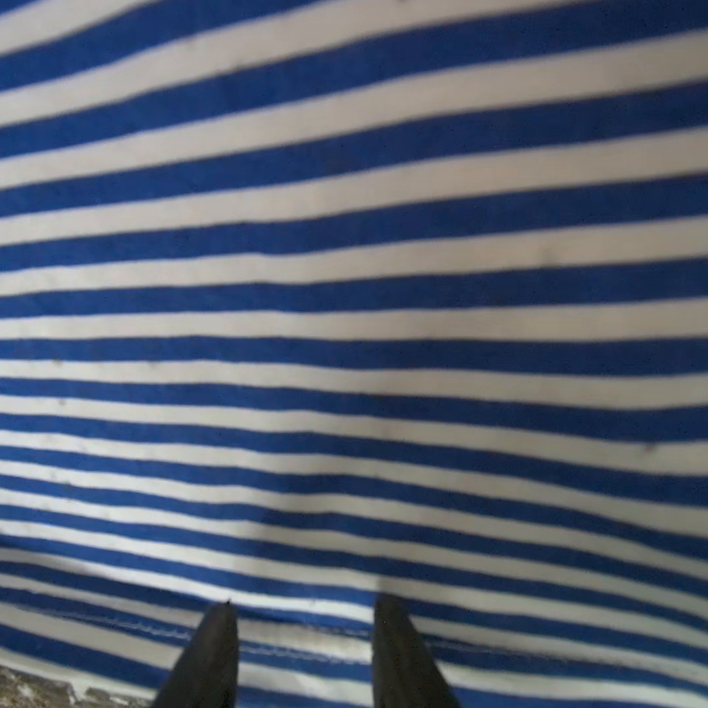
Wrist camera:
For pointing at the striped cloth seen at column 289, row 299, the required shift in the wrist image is up.
